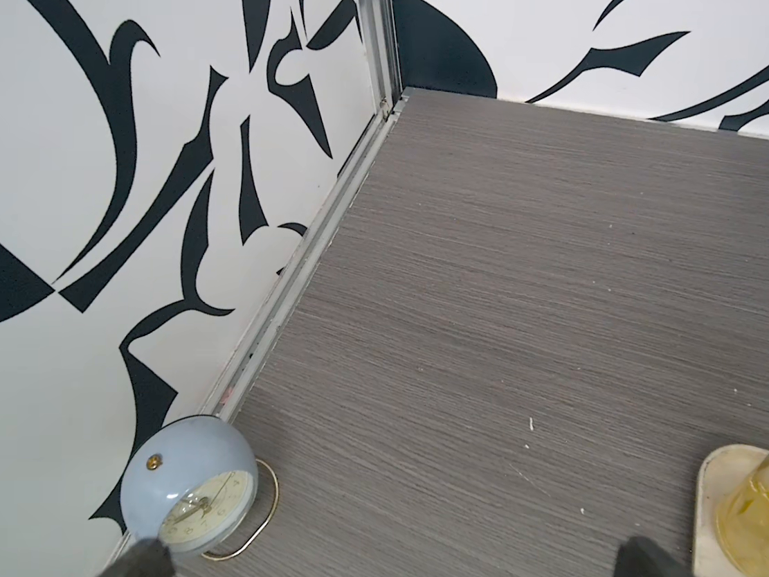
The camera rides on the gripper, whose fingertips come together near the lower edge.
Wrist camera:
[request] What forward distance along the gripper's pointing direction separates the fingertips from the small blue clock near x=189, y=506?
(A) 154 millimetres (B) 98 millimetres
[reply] A
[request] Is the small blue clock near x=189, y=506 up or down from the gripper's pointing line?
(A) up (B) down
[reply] B
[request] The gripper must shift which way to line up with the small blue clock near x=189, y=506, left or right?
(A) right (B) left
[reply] B
